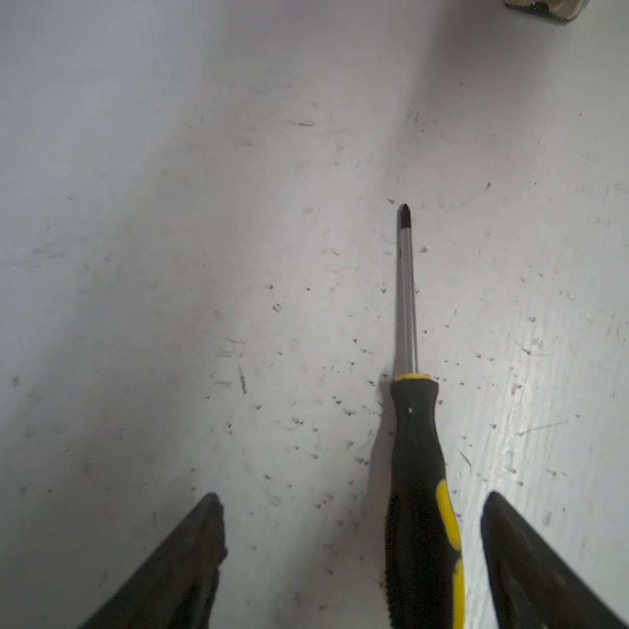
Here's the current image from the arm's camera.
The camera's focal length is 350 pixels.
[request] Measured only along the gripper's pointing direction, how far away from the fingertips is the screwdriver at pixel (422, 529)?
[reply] 1 cm.
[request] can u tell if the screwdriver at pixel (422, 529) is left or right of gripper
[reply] Right.
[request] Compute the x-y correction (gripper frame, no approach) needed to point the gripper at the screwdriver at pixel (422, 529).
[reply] Right: 2 cm, down: 2 cm.
